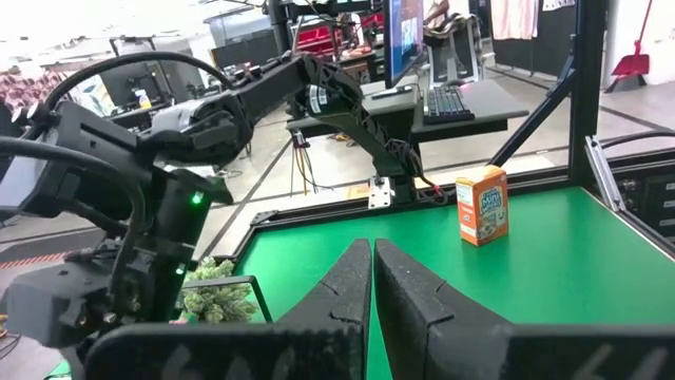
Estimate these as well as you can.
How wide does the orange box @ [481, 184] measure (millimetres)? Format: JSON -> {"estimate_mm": 84}
